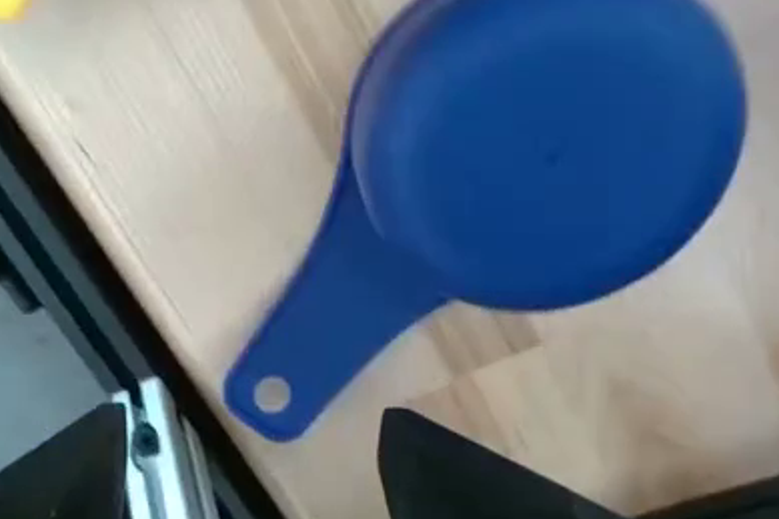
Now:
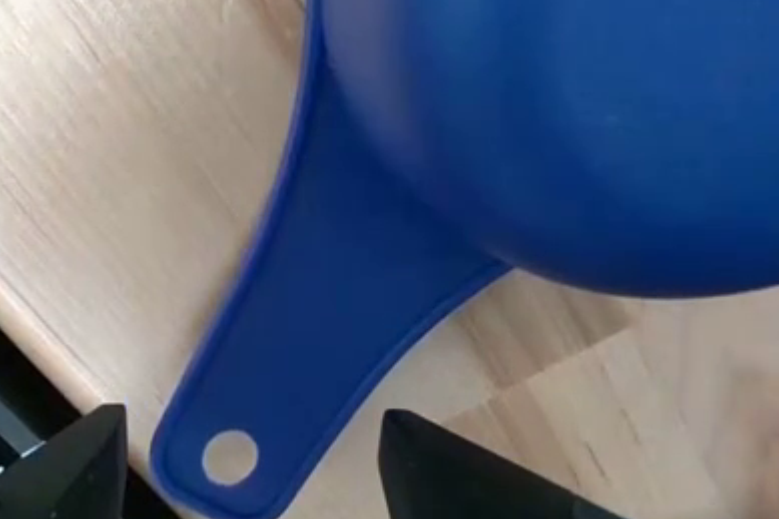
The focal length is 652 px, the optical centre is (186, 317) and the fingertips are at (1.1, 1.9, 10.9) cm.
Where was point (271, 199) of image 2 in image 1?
[312, 241]
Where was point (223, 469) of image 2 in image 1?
[266, 401]
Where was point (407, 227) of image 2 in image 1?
[394, 265]
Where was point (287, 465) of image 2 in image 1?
[309, 406]
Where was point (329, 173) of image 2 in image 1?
[348, 228]
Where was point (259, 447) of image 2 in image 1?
[291, 391]
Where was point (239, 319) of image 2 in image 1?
[286, 307]
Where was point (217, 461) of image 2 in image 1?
[263, 396]
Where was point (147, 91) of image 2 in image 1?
[246, 170]
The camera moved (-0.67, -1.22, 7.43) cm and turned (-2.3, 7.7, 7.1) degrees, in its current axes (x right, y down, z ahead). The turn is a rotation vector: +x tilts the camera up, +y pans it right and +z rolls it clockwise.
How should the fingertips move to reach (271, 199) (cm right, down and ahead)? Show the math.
Same point in image 1: (312, 241)
Lens distortion: small
With the camera's turn undone = (312, 241) rotated by (2.3, -7.7, -7.1) degrees = (212, 206)
Disparity in x = 212 − 271 = -59 px
Pixels from centre = 212 − 186 = 26 px
Depth = (focal length × move right − pixels from centre × move ahead) ÷ disparity = (652 × (-0.67) − 26 × 7.43) ÷ (-59) = (-436.84 − 193.18) ÷ (-59) = -630.02 ÷ (-59) = 10.7 cm
Right of the camera = (x − centre x) × depth ÷ focal length = (271 − 186) × 10.7 ÷ 652 = 1.4 cm
Down from the camera = (y − centre y) × depth ÷ focal length = (199 − 317) × 10.7 ÷ 652 = -1.9 cm
Offset = (right, down, depth) − fingertips = (1.4, -1.9, 10.7) − (1.1, 1.9, 10.9) = (0.3, -3.8, -0.2) cm
Between the fingers? no
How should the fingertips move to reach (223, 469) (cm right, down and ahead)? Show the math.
Same point in image 1: (266, 401)
Lens distortion: small
With the camera's turn undone = (266, 401) rotated by (2.3, -7.7, -7.1) degrees = (186, 369)
Disparity in y = 369 − 469 = -100 px
Pixels from centre = 369 − 317 = 52 px
Depth = (focal length × move down − pixels from centre × move ahead) ÷ disparity = (652 × (-1.22) − 52 × 7.43) ÷ (-100) = (-795.44 − 386.36) ÷ (-100) = -1181.8 ÷ (-100) = 11.8 cm
Right of the camera = (x − centre x) × depth ÷ focal length = (223 − 186) × 11.8 ÷ 652 = 0.7 cm
Down from the camera = (y − centre y) × depth ÷ focal length = (469 − 317) × 11.8 ÷ 652 = 2.8 cm
Offset = (right, down, depth) − fingertips = (0.7, 2.8, 11.8) − (1.1, 1.9, 10.9) = (-0.4, 0.9, 0.9) cm
Between the fingers? maybe
